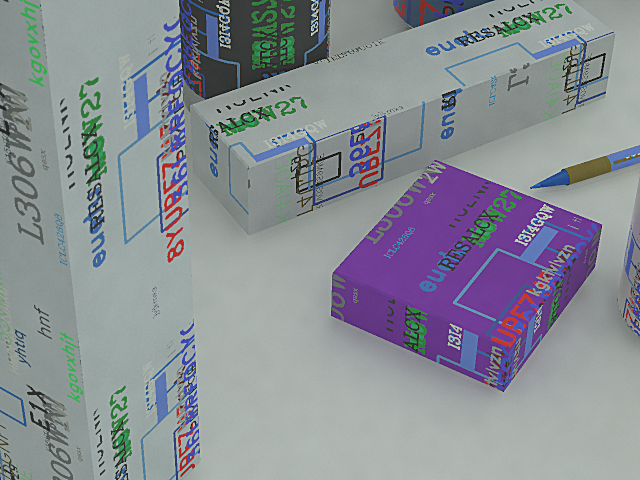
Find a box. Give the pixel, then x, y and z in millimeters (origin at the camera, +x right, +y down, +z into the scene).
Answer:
(395,106), at (32, -57, 706)

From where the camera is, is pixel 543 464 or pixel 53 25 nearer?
pixel 53 25

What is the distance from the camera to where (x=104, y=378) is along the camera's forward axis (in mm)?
521

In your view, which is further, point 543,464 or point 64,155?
point 543,464

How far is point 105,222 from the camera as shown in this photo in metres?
0.485

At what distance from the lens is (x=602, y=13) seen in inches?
32.70

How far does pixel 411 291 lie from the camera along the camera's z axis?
63.9cm

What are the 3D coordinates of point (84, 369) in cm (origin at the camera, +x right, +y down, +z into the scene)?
(-7.3, 4.0, 50.8)

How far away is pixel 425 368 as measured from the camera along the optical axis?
643mm

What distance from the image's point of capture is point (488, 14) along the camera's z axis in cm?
76.0

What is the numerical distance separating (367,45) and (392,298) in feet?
0.494

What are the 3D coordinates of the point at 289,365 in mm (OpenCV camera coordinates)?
(-12, 49, 643)

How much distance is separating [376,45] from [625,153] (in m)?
0.121

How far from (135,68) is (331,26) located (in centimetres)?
36.0

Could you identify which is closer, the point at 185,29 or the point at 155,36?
the point at 155,36

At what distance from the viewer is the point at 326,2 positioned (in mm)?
729

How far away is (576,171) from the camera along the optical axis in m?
0.724

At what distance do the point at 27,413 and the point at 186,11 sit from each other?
9.58 inches
